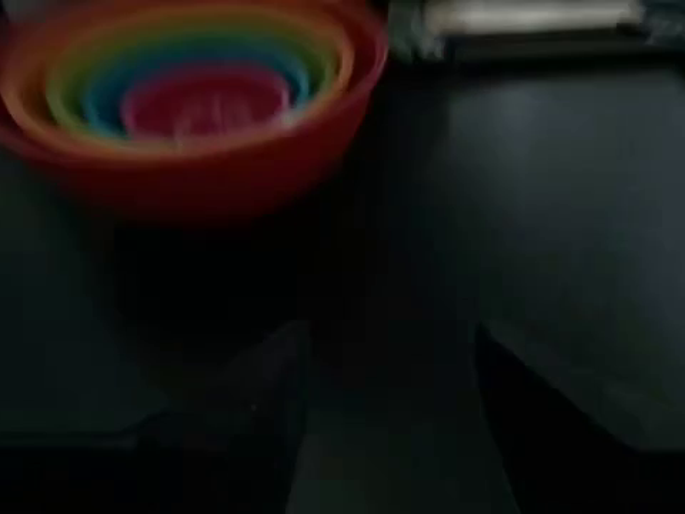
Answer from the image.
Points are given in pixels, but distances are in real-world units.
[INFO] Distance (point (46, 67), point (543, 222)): 34.8 centimeters
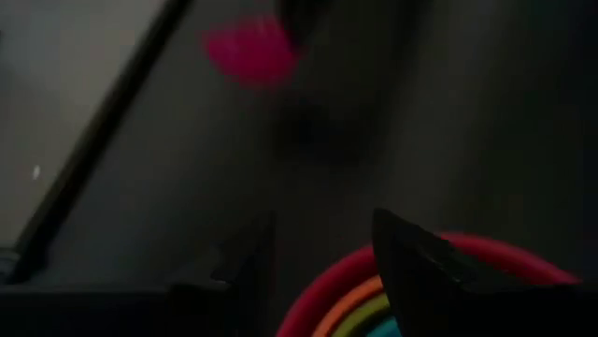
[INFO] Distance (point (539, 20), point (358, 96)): 25.7 centimeters
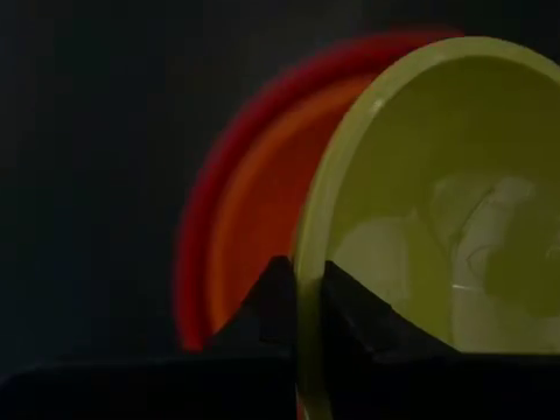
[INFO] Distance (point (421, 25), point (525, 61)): 21.6 centimeters
